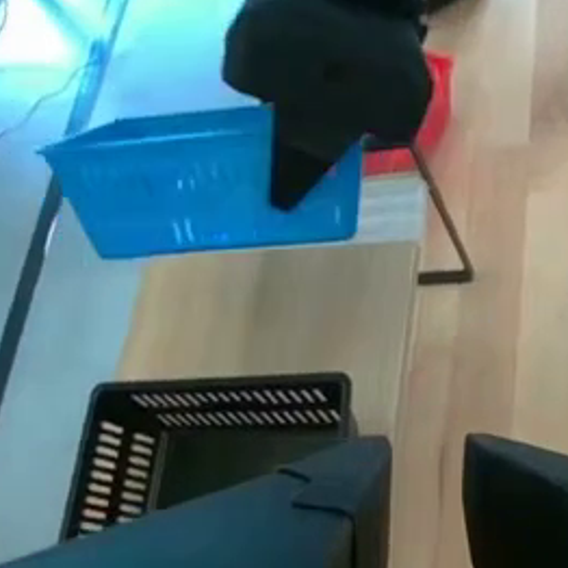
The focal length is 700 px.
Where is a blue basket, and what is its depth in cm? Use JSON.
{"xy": [217, 183], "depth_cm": 33.5}
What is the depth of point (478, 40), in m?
0.674
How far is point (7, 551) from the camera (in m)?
1.491
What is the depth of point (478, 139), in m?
0.627
